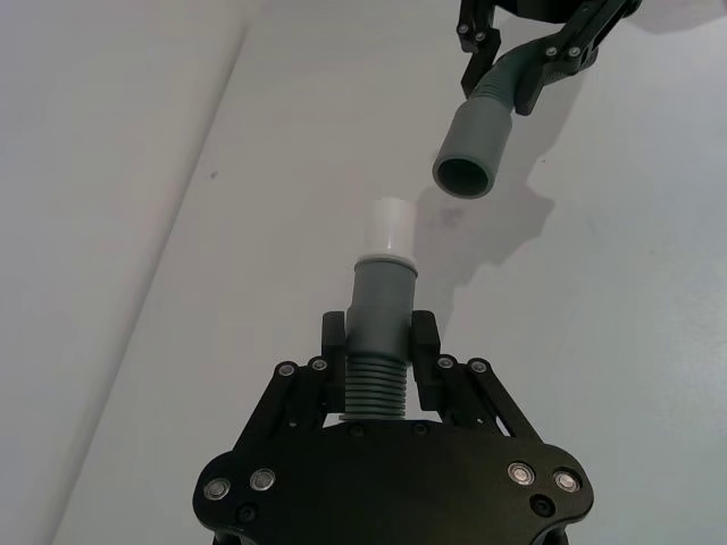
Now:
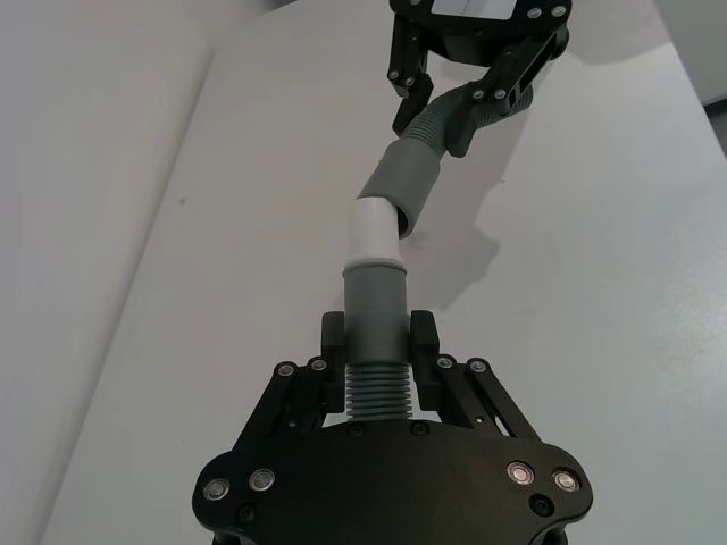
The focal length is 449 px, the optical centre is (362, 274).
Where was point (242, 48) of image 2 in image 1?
[276, 27]
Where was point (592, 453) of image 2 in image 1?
[635, 435]
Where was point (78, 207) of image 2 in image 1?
[114, 177]
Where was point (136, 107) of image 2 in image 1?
[171, 82]
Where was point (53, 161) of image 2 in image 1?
[92, 131]
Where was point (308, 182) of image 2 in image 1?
[342, 159]
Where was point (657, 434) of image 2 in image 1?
[706, 418]
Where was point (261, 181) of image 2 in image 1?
[294, 158]
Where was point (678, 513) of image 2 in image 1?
out of view
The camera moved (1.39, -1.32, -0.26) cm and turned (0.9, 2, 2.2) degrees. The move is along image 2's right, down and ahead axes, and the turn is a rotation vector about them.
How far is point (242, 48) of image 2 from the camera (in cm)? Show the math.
Match in image 1: (276, 27)
Lens distortion: small
Corrected for the turn = (276, 27) rotated by (-0.9, -2, -2.2) degrees = (251, 38)
Disparity in y = 38 − 48 = -10 px
Pixels from centre = 38 − 274 = -236 px
Depth = (focal length × move down − pixels from centre × move ahead) / disparity = (449 × (-1.32) − (-236) × (-0.26)) / (-10) = (-592.68 − 61.36) / (-10) = -654.04 / (-10) = 65.4 cm
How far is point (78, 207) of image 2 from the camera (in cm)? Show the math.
Match in image 1: (114, 177)
Lens distortion: small
Corrected for the turn = (114, 177) rotated by (-0.9, -2, -2.2) degrees = (90, 193)
Disparity in y = 193 − 207 = -14 px
Pixels from centre = 193 − 274 = -81 px
Depth = (focal length × move down − pixels from centre × move ahead) / disparity = (449 × (-1.32) − (-81) × (-0.26)) / (-14) = (-592.68 − 21.06) / (-14) = -613.74 / (-14) = 43.8 cm
